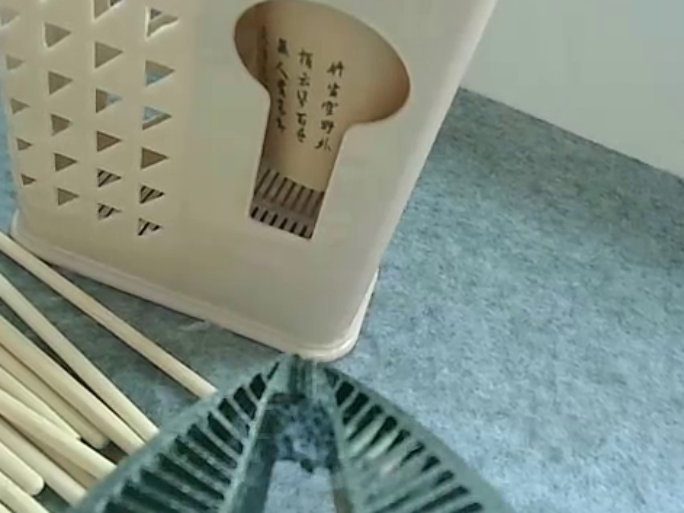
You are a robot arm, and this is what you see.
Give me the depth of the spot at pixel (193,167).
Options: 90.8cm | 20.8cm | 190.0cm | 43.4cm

20.8cm

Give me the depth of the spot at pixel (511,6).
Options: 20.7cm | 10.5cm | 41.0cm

41.0cm

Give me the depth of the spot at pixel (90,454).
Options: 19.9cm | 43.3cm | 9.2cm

19.9cm

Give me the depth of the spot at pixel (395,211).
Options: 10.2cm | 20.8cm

20.8cm

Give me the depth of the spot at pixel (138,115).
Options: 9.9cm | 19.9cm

19.9cm

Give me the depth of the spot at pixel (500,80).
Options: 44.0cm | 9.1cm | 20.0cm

44.0cm

